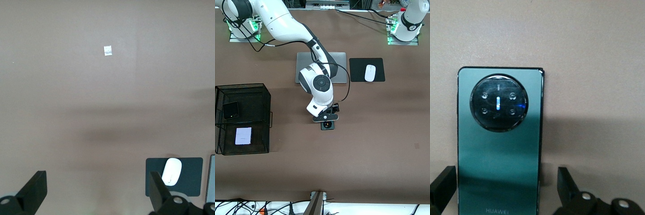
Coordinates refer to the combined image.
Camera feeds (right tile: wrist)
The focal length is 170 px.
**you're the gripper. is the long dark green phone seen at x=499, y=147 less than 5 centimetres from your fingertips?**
yes

